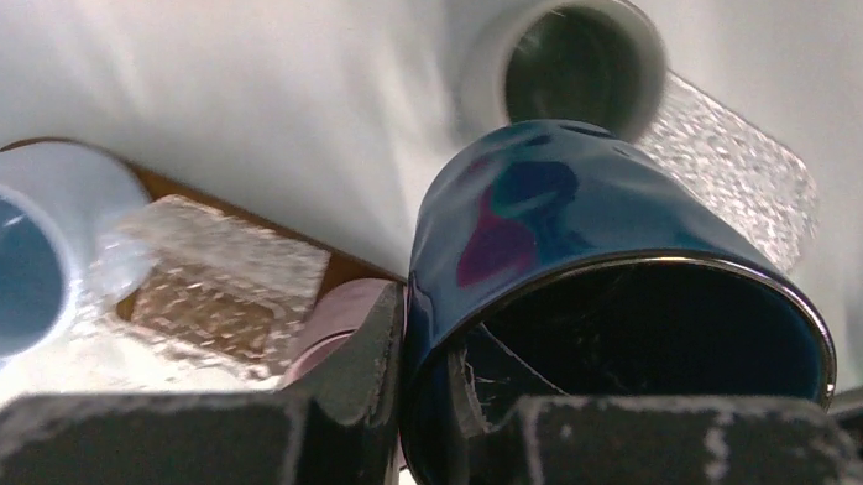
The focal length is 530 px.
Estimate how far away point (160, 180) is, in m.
0.324
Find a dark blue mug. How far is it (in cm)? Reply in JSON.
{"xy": [673, 295], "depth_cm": 15.2}
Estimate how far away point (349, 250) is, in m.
0.369
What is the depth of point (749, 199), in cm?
38.7
